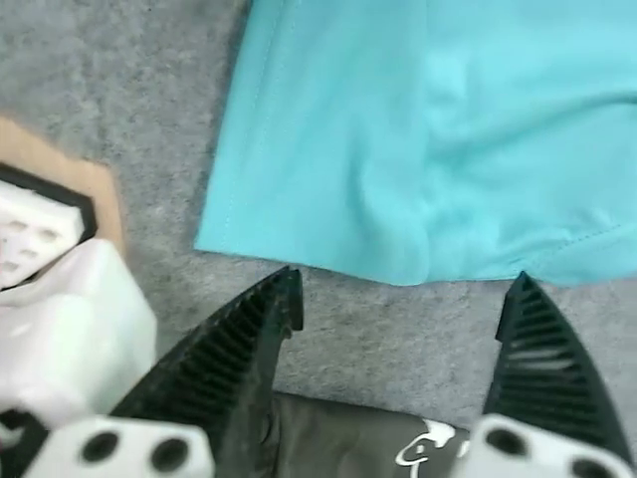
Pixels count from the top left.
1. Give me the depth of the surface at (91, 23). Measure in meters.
0.146
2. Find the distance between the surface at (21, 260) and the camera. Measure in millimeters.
152
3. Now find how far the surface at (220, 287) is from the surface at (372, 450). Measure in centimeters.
12.8
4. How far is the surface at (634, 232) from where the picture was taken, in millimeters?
239
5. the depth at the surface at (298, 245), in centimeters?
20.0
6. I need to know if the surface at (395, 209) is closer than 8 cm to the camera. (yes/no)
no
